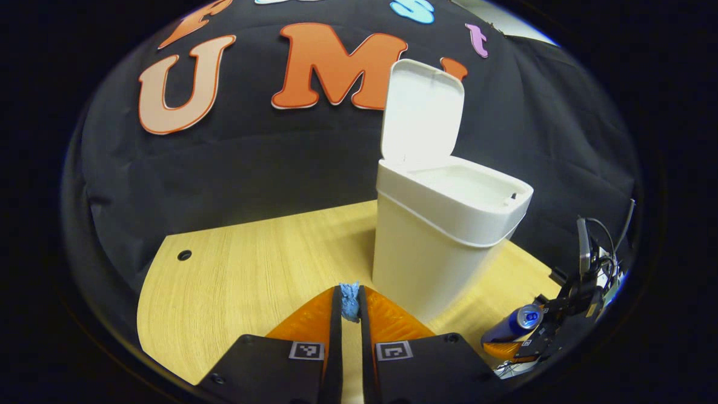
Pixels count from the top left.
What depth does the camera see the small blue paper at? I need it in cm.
Maybe 12.0 cm.
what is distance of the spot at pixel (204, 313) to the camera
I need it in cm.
The camera is 25.3 cm from the spot at pixel (204, 313).
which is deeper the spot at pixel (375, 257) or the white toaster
This photo doesn't show any white toaster.
